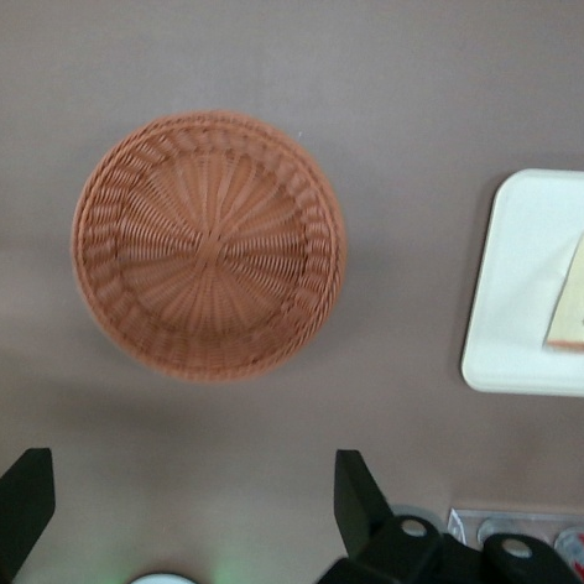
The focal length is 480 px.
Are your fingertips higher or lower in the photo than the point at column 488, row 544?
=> higher
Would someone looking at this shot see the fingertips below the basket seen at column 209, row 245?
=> yes
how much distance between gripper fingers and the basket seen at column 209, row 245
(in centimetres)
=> 40.9 centimetres
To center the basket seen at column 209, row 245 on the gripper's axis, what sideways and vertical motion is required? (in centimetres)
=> 1.3 centimetres to the left, 5.3 centimetres up
